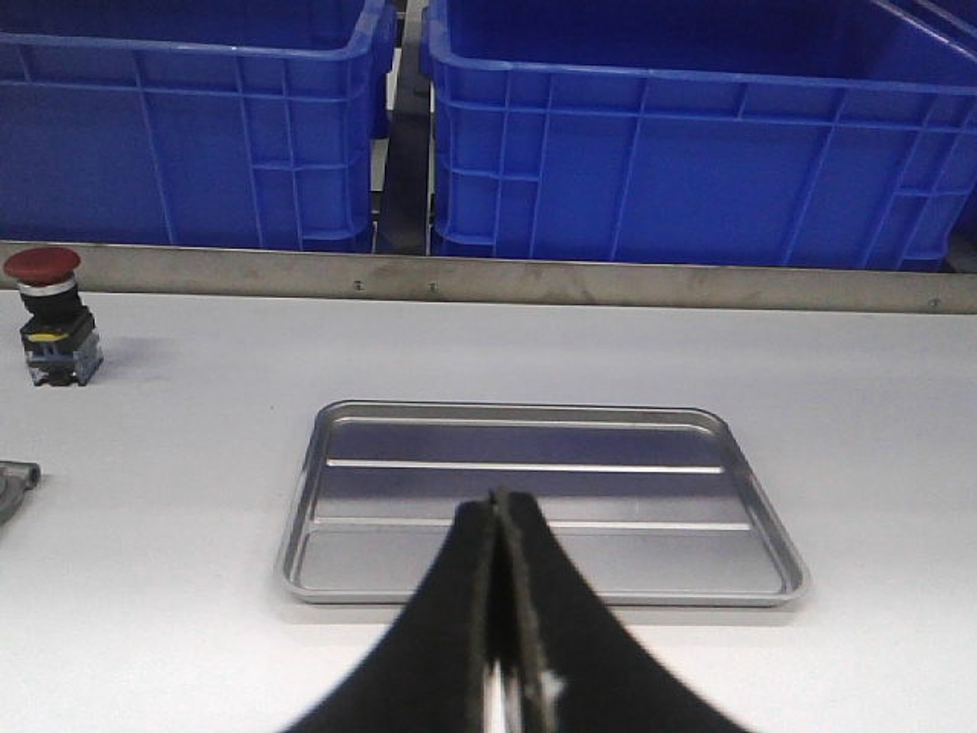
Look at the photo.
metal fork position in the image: Not visible.
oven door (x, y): No oven door visible.
